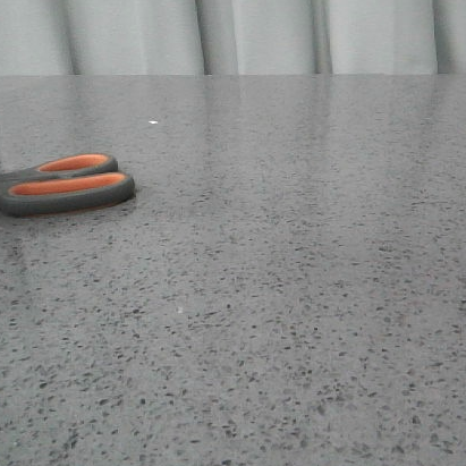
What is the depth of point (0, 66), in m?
0.666
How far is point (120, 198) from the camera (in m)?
0.328
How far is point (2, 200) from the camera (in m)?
0.318
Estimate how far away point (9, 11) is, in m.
0.642
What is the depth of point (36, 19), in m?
0.645
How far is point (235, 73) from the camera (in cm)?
71.1
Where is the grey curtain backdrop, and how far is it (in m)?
(143, 3), 0.639 m
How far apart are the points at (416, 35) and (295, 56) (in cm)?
14.4
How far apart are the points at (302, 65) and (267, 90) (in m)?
0.052
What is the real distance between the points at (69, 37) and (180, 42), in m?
0.151
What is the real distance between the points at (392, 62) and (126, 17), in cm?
33.3
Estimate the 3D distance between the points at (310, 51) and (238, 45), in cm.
8.6
